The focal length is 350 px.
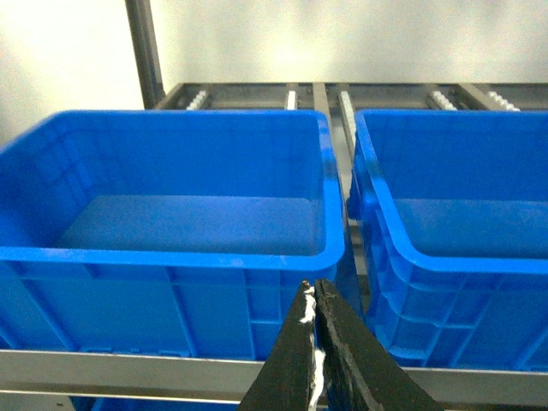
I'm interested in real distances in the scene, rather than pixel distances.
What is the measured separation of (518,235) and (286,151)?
1.254 feet

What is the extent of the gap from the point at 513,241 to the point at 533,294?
0.291 m

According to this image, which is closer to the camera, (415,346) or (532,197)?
(415,346)

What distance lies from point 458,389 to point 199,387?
274 mm

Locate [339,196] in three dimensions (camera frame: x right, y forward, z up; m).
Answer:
(0.059, 0.338, 0.017)

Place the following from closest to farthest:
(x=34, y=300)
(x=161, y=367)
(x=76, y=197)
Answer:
1. (x=34, y=300)
2. (x=161, y=367)
3. (x=76, y=197)

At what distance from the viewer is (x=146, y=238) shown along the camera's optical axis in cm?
53.5

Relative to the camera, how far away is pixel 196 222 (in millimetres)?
560

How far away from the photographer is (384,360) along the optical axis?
0.068 metres

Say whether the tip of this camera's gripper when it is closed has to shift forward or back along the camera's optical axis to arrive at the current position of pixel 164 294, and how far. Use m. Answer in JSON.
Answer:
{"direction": "forward", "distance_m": 0.197}

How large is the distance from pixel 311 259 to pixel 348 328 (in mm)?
192

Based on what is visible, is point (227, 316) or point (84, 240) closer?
point (227, 316)

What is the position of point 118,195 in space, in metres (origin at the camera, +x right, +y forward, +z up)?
(-0.287, 0.615, 0.033)

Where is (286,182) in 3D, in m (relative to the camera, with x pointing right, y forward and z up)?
(0.012, 0.581, 0.053)

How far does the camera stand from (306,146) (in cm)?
53.7

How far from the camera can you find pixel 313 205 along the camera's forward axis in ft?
1.888

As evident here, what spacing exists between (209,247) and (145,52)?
65.7 centimetres

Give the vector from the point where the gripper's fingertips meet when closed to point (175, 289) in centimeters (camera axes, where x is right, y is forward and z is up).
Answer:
(-9.7, 19.1, -4.2)

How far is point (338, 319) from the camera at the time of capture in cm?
7.9

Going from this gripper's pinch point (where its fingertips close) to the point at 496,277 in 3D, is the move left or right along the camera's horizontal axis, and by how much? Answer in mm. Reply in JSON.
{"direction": "right", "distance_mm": 157}

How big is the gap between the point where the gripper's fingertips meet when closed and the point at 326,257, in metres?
0.171

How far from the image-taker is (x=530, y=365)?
0.336m

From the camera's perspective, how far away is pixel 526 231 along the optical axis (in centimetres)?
53.3

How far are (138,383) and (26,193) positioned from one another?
30.4cm

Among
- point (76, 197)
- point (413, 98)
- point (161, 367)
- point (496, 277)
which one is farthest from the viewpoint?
point (413, 98)

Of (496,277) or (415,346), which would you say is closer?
(496,277)

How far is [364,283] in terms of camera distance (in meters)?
0.438
